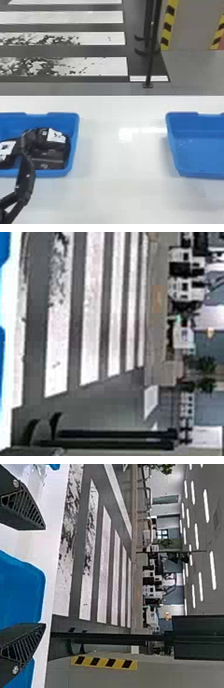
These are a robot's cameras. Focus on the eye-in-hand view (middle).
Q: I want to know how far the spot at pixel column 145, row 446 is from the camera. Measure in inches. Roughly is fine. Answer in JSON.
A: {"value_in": 96}
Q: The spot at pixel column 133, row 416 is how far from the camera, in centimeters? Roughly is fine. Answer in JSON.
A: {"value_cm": 557}
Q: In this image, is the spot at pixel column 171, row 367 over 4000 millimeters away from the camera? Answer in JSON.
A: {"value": true}
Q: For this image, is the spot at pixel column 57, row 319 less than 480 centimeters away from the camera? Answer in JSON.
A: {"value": true}
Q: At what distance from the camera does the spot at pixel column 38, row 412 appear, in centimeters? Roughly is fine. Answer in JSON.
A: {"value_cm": 261}
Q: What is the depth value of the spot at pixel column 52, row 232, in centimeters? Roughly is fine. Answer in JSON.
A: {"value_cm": 271}
